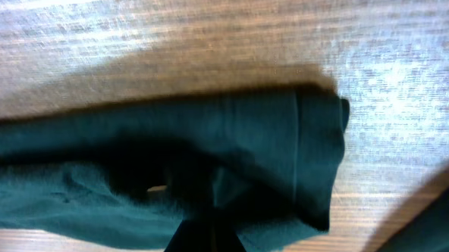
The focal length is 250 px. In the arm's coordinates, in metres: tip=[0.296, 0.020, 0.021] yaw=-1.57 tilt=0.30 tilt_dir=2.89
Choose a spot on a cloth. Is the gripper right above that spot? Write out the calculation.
Cloth: pixel (240, 150)
Spot straight below the gripper: (207, 178)
Gap right in the image ~ 0.014 m
Gap up in the image ~ 0.013 m
Image right, in the arm's axes = (cos(yaw), sin(yaw)) = (cos(-1.57), sin(-1.57)) = (0.001, -1.000)
Image up, in the arm's axes = (-sin(yaw), cos(yaw)) = (1.000, 0.001)
Move = gap right * image right + gap up * image up = 0.014 * (0.001, -1.000) + 0.013 * (1.000, 0.001) = (0.013, -0.014) m
Goal = tip + move = (0.296, 0.020) + (0.013, -0.014) = (0.309, 0.006) m
Distance to move = sqrt(0.013**2 + (-0.014)**2) = 0.019 m
Lined up (within 0.02 m)? 0.019 < 0.02, so yes
